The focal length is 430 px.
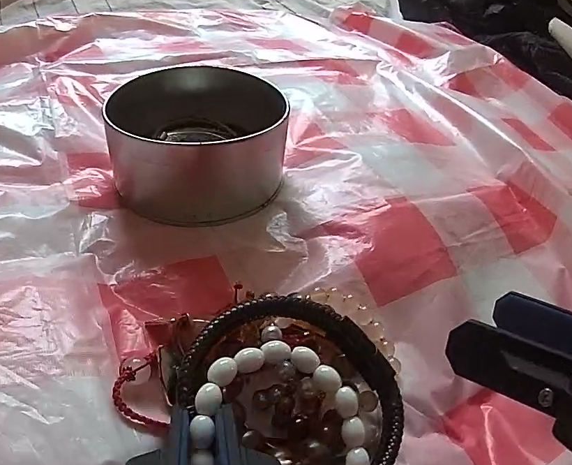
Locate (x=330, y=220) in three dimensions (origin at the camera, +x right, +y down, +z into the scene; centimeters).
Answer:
(2.3, -0.7, 22.2)

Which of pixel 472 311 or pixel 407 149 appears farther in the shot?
pixel 407 149

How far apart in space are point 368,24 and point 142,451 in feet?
2.119

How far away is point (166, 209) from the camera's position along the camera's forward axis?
0.207m

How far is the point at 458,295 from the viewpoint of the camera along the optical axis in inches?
7.89

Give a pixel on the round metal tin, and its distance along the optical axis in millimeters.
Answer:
[199, 164], 192 millimeters

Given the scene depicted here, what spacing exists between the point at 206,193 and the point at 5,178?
0.114 meters

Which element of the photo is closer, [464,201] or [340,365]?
[340,365]

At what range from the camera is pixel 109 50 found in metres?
0.373

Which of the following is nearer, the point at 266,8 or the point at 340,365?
the point at 340,365

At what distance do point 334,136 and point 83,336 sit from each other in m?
0.214

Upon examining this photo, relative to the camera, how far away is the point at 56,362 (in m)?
0.123

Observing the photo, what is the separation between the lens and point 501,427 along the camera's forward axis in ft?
0.507

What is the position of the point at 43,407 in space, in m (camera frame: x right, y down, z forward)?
(-0.074, 0.053, 0.110)

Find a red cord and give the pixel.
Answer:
(126,410)

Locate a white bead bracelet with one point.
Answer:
(293,356)

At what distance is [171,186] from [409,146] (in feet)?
0.584

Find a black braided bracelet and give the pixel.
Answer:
(390, 394)

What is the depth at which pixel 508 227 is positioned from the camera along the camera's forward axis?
251 mm

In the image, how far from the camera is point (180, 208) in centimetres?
20.6

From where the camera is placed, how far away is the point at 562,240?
0.240 meters
